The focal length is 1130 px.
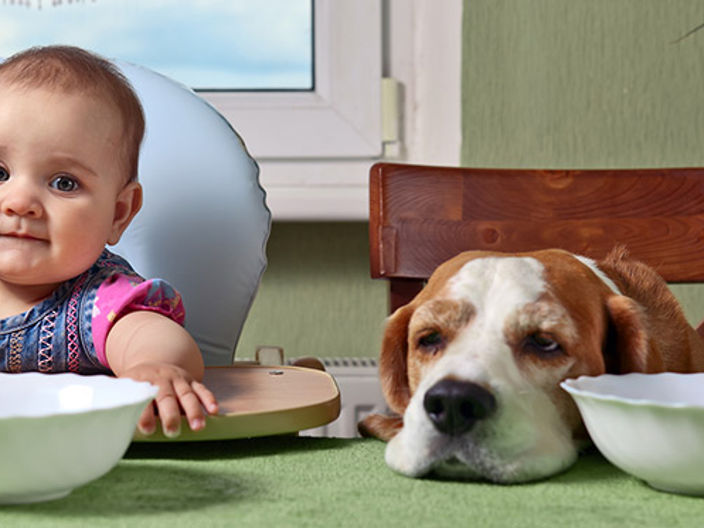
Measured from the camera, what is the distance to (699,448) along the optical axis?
1.83 feet

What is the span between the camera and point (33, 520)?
1.68ft

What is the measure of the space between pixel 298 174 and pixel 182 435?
1231 mm

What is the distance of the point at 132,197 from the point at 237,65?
2.91 ft

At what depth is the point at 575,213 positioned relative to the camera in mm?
1218

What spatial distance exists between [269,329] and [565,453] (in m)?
1.18

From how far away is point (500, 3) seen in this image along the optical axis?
174 cm

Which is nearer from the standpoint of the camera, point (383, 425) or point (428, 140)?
point (383, 425)

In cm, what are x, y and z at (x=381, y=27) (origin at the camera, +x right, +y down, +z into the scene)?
(5, -40, 191)

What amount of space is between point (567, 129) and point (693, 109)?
0.19 meters

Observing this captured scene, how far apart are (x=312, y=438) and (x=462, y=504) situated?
0.22 meters

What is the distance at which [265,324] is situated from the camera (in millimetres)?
1806

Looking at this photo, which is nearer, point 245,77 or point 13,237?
point 13,237

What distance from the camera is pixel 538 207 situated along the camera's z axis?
1218 millimetres

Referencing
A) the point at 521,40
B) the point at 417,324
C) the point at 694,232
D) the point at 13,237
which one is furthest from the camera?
the point at 521,40

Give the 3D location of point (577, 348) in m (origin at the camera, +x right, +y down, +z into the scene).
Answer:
(0.14, 0.05, 0.71)

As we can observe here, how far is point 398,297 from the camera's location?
120cm

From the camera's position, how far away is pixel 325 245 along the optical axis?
1800mm

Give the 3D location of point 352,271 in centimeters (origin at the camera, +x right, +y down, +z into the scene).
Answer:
(0, 1, 181)

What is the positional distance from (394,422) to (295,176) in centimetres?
117

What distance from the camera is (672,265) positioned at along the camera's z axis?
1.21 meters

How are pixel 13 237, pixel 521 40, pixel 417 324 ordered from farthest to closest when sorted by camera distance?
1. pixel 521 40
2. pixel 13 237
3. pixel 417 324

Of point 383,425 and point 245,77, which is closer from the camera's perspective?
point 383,425
